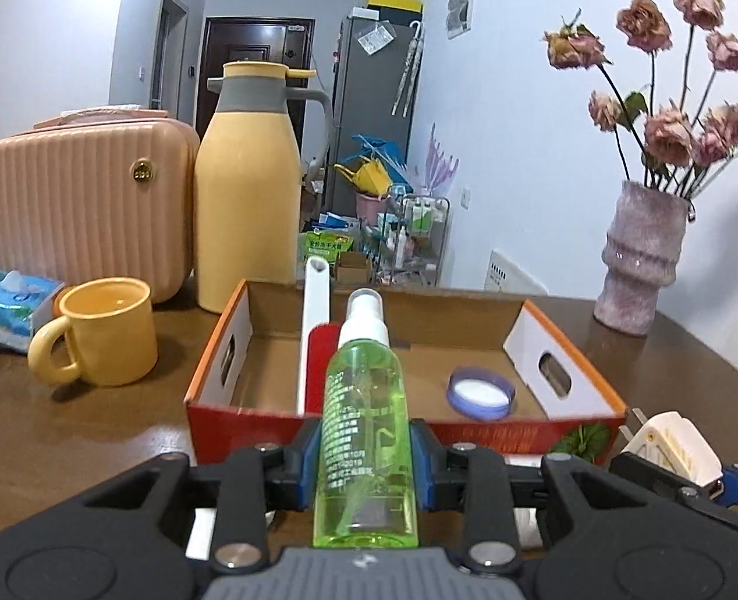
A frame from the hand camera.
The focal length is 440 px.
Input: Does the yellow thermos jug at pixel <249, 213> lie beyond 48 in of the camera?
Output: No.
Input: How far is it from the purple-rimmed lid at pixel <481, 393> over to the yellow thermos jug at pixel <249, 213>?
Output: Roughly 12.9 in in a straight line.
Input: Camera-wise, the charger at pixel <671, 448> or the yellow mug at pixel <104, 332>, which is closer?
Output: The charger is the nearer one.
Input: I'm trying to tell which is farther from the camera, the green spray bottle at pixel <366, 428> or the pink ribbed case at pixel <89, 213>.
Output: My answer is the pink ribbed case.
Input: What's the z-distance of the point at <22, 316> from the camera?
Output: 14.2 in or so.
Input: Could you check which is nearer to the camera, the purple-rimmed lid at pixel <481, 393> or the point at <571, 279>?
Output: The purple-rimmed lid at pixel <481, 393>.
Input: Is the distance from the camera to the point at <88, 319> smaller than the distance from the camera to the point at <320, 16>?
Output: Yes.
Input: What's the distance to the point at <595, 246> from the camera position?
Output: Somewhere near 41.4 in.
